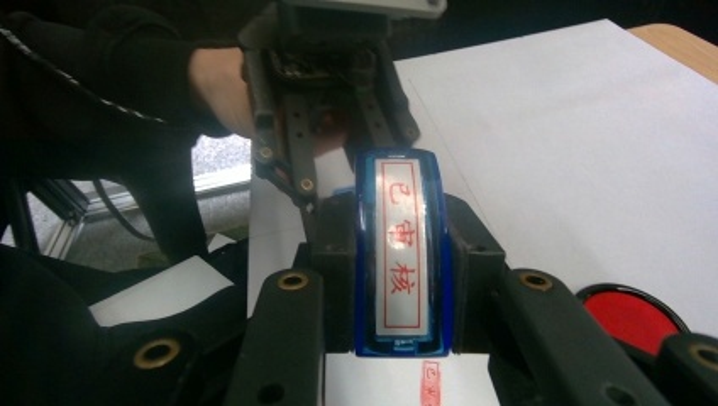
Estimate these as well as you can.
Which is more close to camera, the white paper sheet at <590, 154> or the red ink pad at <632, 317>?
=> The red ink pad.
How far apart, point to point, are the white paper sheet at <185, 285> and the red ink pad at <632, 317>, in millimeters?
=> 353 millimeters.
